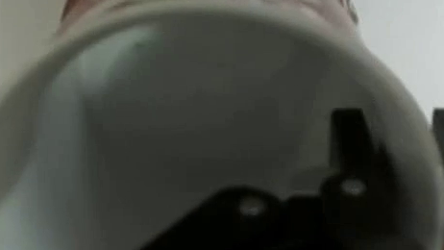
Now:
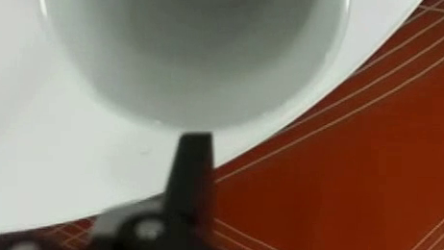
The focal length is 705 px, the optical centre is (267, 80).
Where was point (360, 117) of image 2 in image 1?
hidden
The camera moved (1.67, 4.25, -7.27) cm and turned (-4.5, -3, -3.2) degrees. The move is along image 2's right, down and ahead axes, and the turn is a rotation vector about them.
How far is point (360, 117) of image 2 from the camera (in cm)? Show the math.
Same point in image 1: hidden, so can't triangulate
Estimated depth ≈ 67.2 cm
